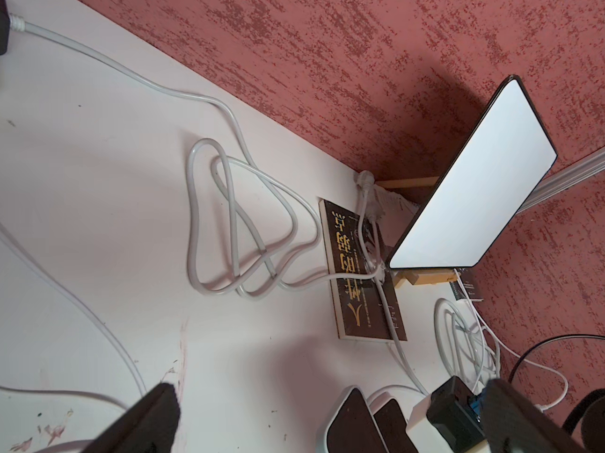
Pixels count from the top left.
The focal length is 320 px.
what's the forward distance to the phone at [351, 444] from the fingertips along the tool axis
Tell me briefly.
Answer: 3.2 inches or so.
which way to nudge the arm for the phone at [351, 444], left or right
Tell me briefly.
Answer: Right, no doubt.
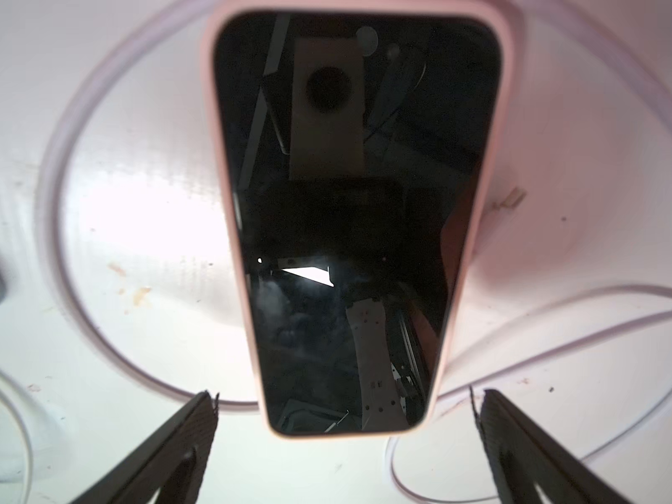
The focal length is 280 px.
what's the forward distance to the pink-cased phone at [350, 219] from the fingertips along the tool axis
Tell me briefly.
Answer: 0.7 inches or so.
